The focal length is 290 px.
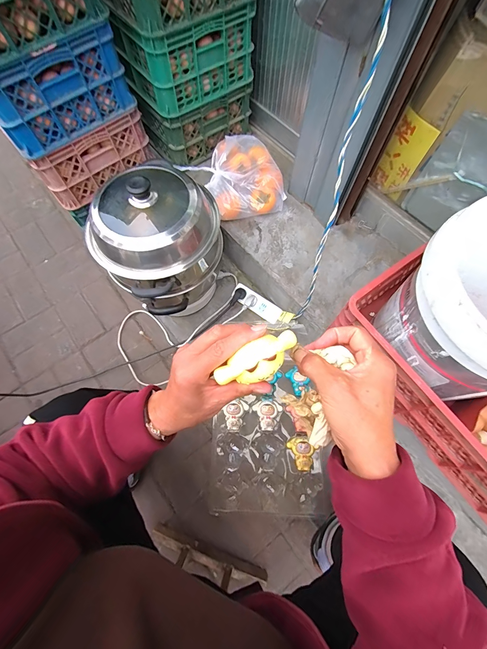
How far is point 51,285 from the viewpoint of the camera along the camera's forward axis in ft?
3.524

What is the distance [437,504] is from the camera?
0.247 meters

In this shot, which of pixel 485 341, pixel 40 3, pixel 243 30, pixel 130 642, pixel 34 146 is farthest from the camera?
pixel 243 30

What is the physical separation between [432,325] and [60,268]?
46.91 inches

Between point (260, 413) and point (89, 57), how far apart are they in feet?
3.029

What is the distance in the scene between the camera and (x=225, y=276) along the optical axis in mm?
971

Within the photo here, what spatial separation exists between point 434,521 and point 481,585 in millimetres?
220

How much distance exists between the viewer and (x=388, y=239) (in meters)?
0.881

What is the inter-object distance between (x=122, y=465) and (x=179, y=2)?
3.018 ft

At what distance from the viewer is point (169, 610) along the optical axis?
0.780ft

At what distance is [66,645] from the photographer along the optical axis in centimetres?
18.9

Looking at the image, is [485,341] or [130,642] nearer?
[130,642]

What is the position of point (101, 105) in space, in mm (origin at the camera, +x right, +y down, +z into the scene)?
(-352, -542, 726)

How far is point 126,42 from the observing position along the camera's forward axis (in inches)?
29.83

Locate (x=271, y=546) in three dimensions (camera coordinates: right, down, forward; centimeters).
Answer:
(7.6, 59.7, 78.7)

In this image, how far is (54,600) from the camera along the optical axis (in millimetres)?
215

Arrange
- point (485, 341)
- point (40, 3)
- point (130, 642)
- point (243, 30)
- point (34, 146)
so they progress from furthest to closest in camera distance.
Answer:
point (243, 30) > point (34, 146) > point (40, 3) > point (485, 341) > point (130, 642)

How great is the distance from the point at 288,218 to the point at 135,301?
59.6 cm

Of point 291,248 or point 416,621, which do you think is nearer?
point 416,621

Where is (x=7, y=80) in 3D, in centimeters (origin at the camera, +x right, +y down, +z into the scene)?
(-46.4, -48.0, 57.7)

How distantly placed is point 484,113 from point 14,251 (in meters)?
1.427

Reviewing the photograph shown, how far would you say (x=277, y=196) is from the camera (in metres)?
0.890

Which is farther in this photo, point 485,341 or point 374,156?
point 374,156
